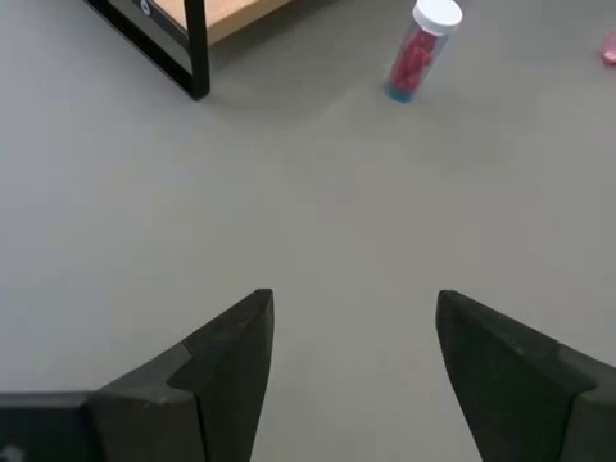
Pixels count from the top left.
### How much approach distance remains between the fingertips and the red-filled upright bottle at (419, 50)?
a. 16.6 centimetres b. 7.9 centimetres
a

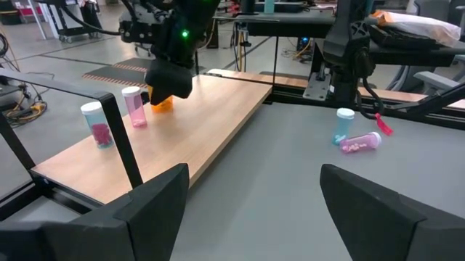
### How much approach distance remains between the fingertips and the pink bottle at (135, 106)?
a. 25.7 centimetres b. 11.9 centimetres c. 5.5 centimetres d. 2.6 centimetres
a

